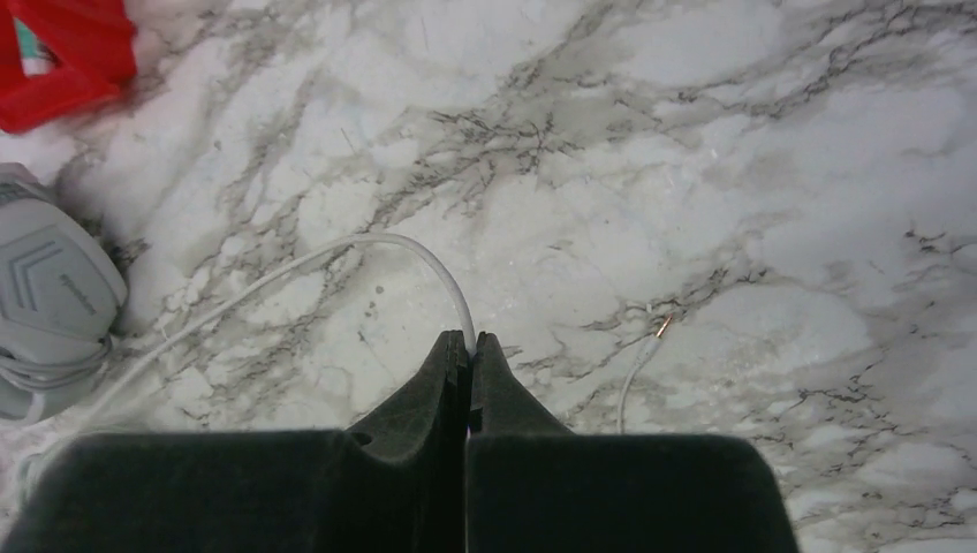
If we only count the gripper's forward direction, how far is the small red box at pixel column 83, row 28 from the fingertips? [centimetres] Use a full sentence.
The fingertips would draw even with the small red box at pixel column 83, row 28 after a forward move of 26.9 centimetres.
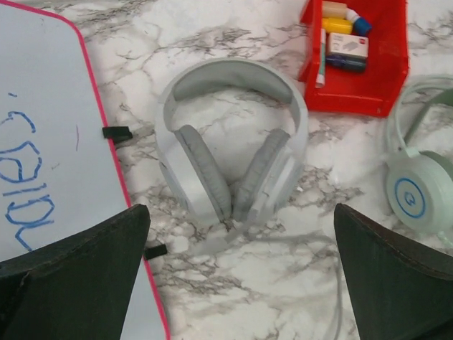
If we only count the gripper's forward direction, how far is the mint-green headphones at pixel column 433, row 196 from the fingertips? [centimetres] Use a full sentence.
The fingertips would draw even with the mint-green headphones at pixel column 433, row 196 after a forward move of 11.6 centimetres.
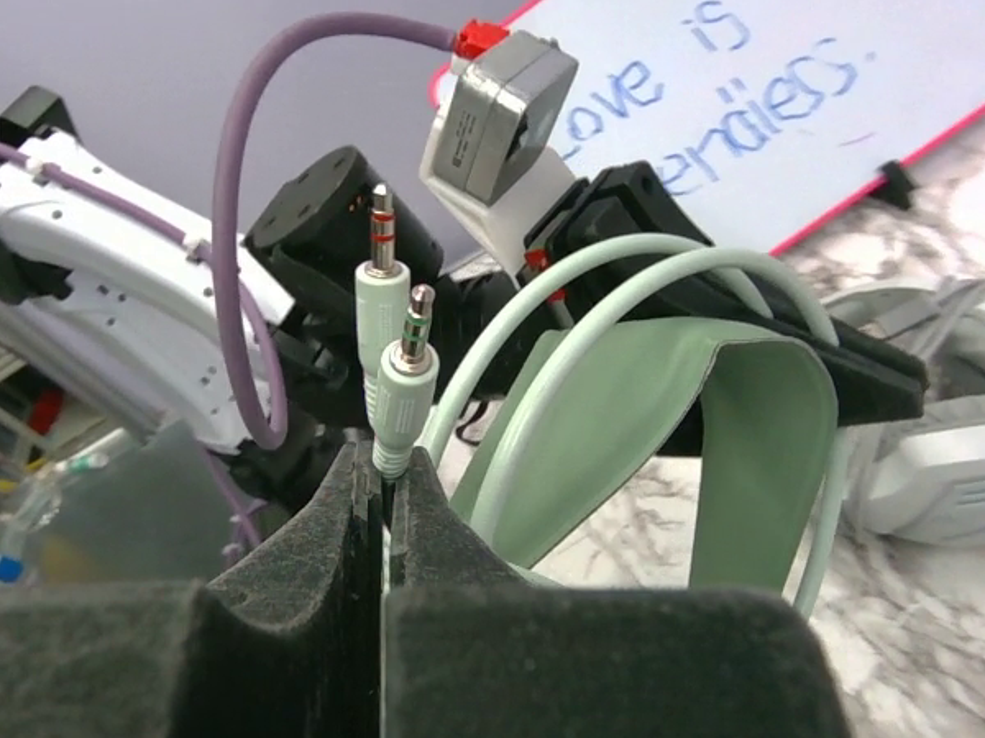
If we only count the gripper's forward direction, how far is the small white headphones at pixel column 977, row 474 from the fingertips? [centimetres] Use a full sentence.
The fingertips would draw even with the small white headphones at pixel column 977, row 474 after a forward move of 10.9 centimetres.
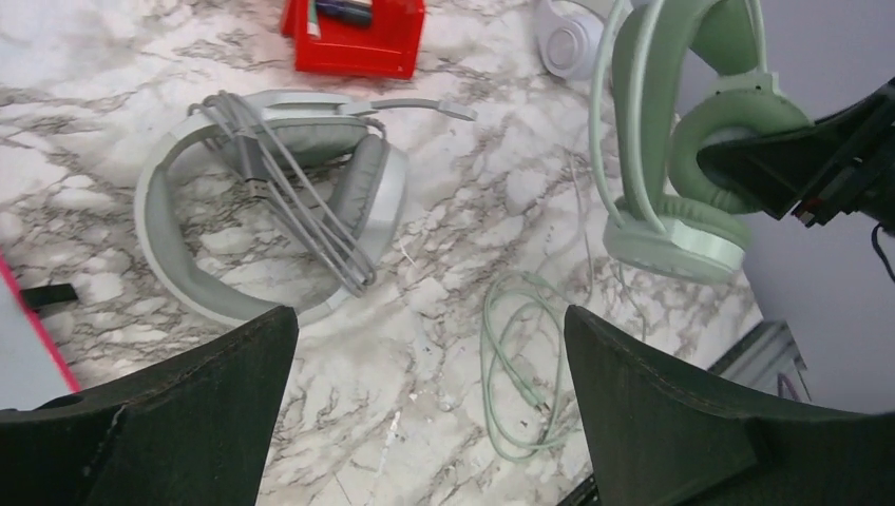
If we only count the gripper's forward direction, how far is the grey headset at pixel column 271, row 131 from the fingertips? [centimetres] Use a full sentence.
The fingertips would draw even with the grey headset at pixel column 271, row 131 after a forward move of 20.0 centimetres.
